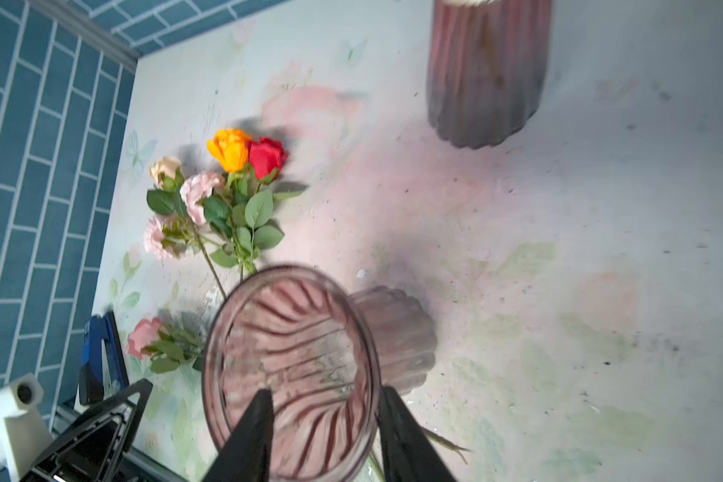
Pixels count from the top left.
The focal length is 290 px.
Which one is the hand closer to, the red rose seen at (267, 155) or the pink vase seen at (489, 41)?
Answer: The pink vase.
